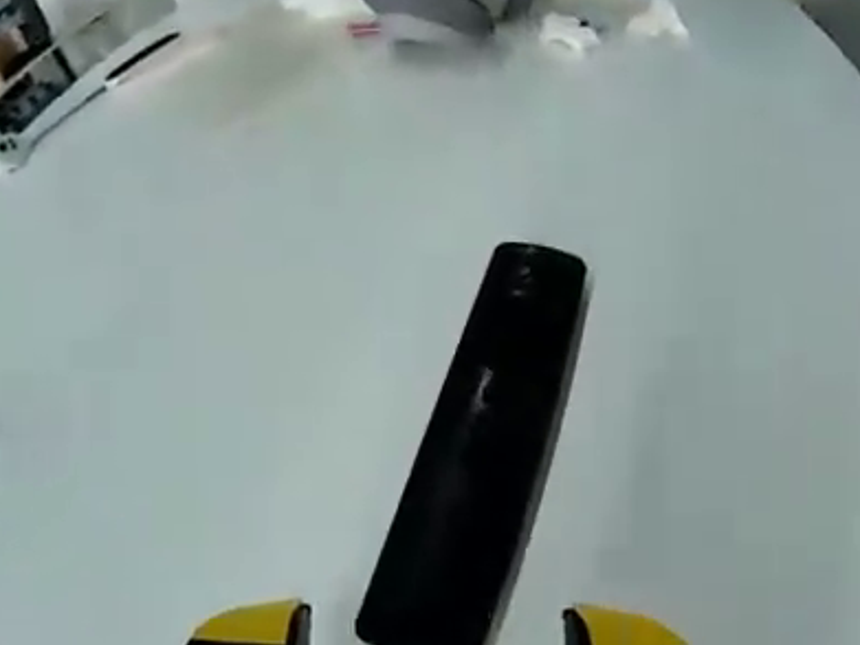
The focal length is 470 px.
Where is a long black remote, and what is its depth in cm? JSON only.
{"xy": [447, 558], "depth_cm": 13.4}
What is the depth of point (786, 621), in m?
0.116
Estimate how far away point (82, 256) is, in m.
0.237
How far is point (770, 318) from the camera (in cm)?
17.0
